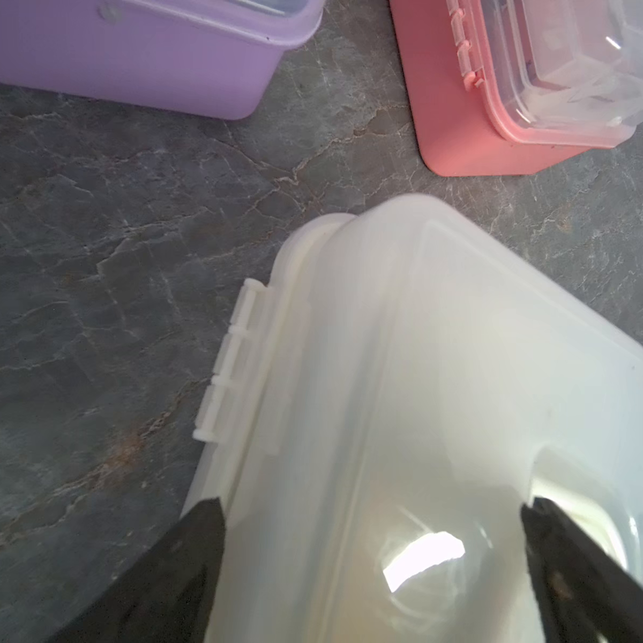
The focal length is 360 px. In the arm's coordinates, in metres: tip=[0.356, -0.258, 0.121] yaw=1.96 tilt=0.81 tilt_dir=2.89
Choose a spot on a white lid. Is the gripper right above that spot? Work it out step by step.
White lid: pixel (595, 63)
Going straight down, the gripper lands at: (366, 521)
Gap right in the image ~ 0.126 m
Gap up in the image ~ 0.178 m
Image right, in the arm's axes = (cos(yaw), sin(yaw)) = (cos(1.96), sin(1.96)) = (-0.379, 0.925)
Image up, in the arm's axes = (-sin(yaw), cos(yaw)) = (-0.925, -0.379)
Move = gap right * image right + gap up * image up = 0.126 * (-0.379, 0.925) + 0.178 * (-0.925, -0.379) = (-0.212, 0.049) m
Target = tip + move = (0.356, -0.258) + (-0.212, 0.049) = (0.144, -0.209) m
Distance to move = sqrt((-0.212)**2 + 0.049**2) = 0.218 m
Lined up (within 0.02 m)? 0.218 >= 0.02, so no
